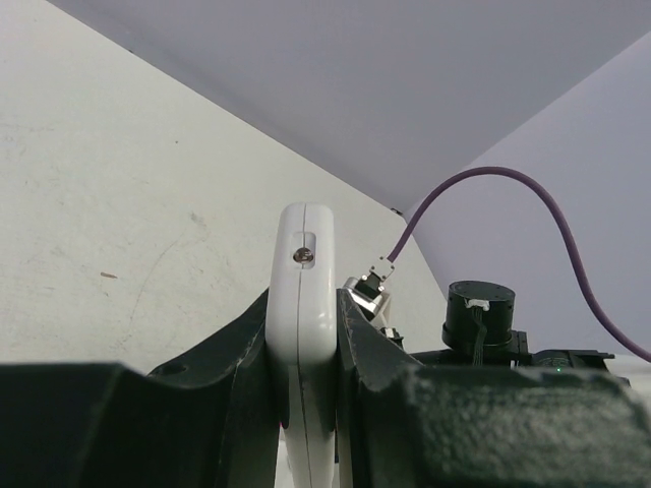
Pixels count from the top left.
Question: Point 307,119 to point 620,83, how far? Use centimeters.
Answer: Straight line: 62.1 cm.

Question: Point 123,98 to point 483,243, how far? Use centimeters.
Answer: Straight line: 73.9 cm.

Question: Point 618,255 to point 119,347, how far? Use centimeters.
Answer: Straight line: 79.7 cm.

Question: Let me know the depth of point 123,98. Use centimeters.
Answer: About 44.3 cm.

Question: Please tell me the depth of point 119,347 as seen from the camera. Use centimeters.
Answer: 27.7 cm or so.

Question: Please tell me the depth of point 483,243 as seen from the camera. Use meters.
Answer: The camera is 0.879 m from point 483,243.

